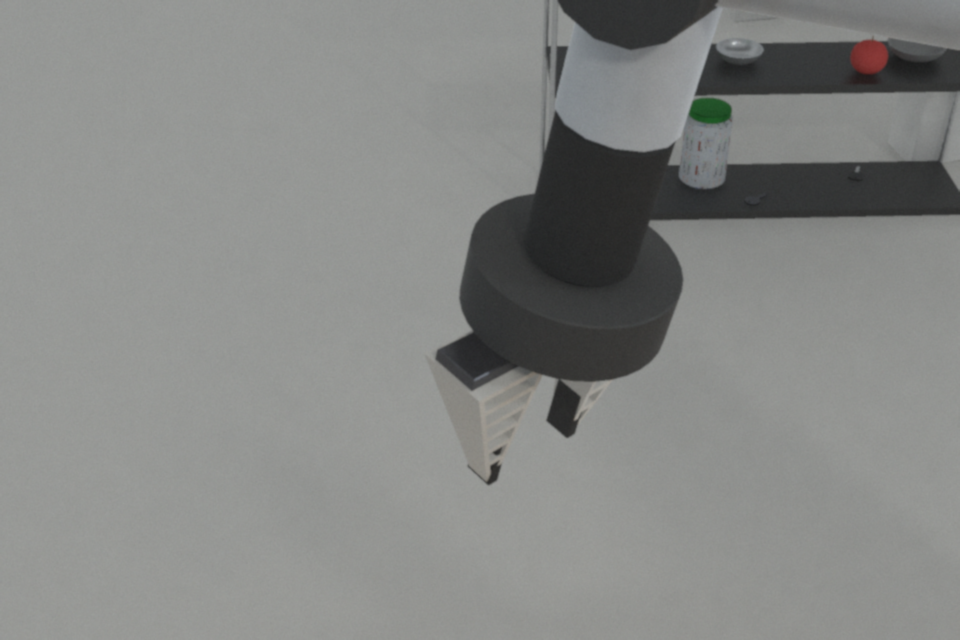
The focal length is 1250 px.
> Is the spot at pixel x=372, y=277 more remote from the camera than the spot at pixel x=654, y=582?
yes
> How far is the spot at pixel x=137, y=635 from where the picture was taken in feet? No need to be exact. Digits only.
5
> the spot at pixel x=747, y=460 further from lens than the spot at pixel x=489, y=290
yes
> How much distance separates the camera from the spot at pixel x=139, y=588 in feet? No need to be exact. Digits only.
5
